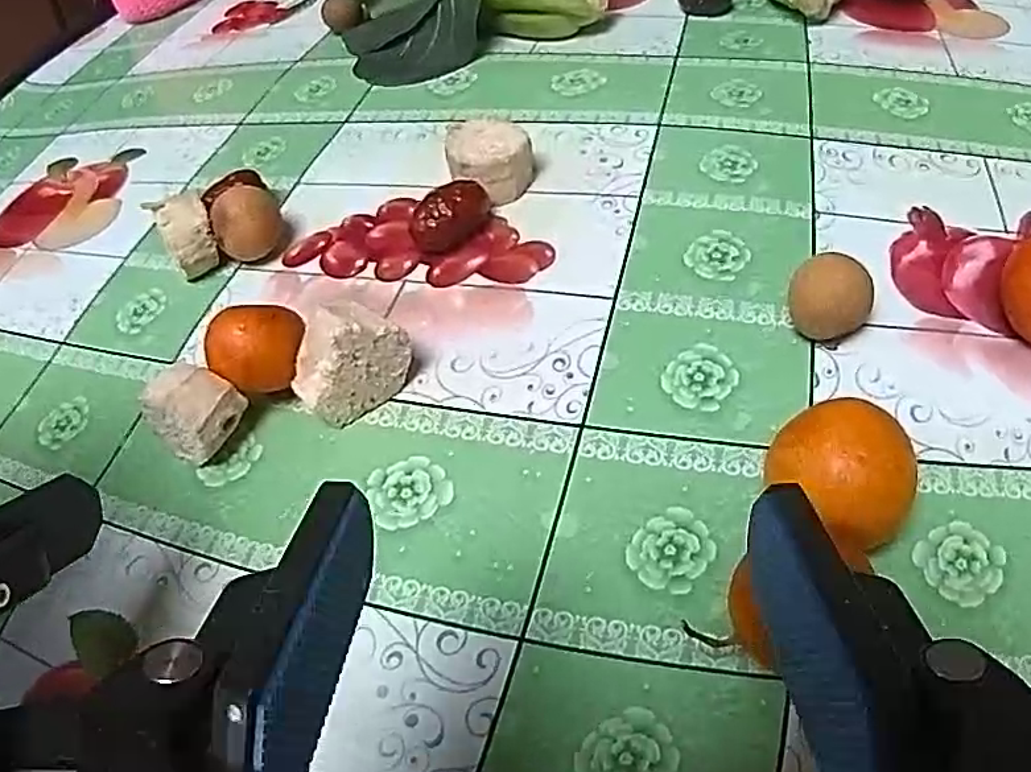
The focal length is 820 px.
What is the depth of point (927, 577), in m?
0.16
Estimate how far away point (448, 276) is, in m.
0.26
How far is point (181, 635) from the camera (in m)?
0.17
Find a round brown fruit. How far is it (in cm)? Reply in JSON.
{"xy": [831, 297], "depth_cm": 20.8}
